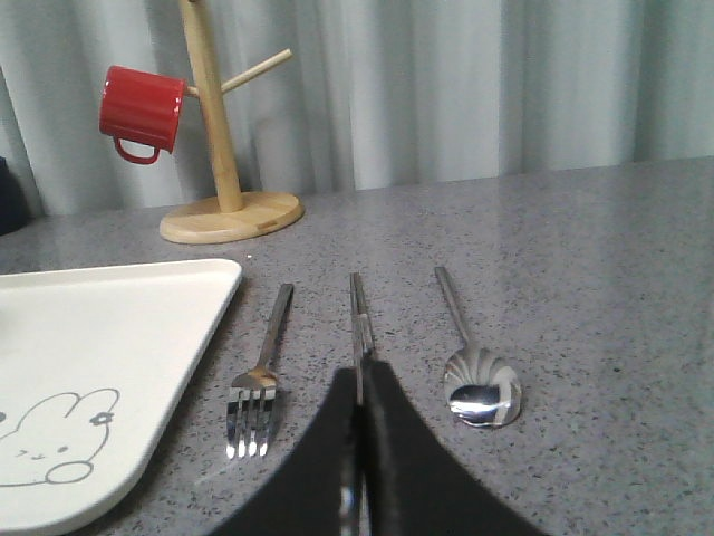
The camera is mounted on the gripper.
Can you confirm the jaws are lined up with the spoon to within 4 cm? Return a boolean.
=> False
To get my fingers lined up with the fork handle seen at x=276, y=318, which way and how far do I move sideways?
=> 5.6 cm left
Tell me the sideways distance I'd have to cover to line up with the slim handle seen at x=444, y=279.
=> 6.1 cm right
Report the distance the tray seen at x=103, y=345 lies ahead of the fingertips along the gripper's heading.
=> 21.5 cm
How far is the slim handle seen at x=444, y=279 beyond where the jaws currently end, along the gripper axis?
=> 26.9 cm
how much further does the gripper need to advance to be level with the spoon
=> 12.9 cm
hmm, the tray... left of my hand or right?
=> Left
How far must the jaws travel forward to reach the level of the fork handle seen at x=276, y=318?
=> 23.0 cm
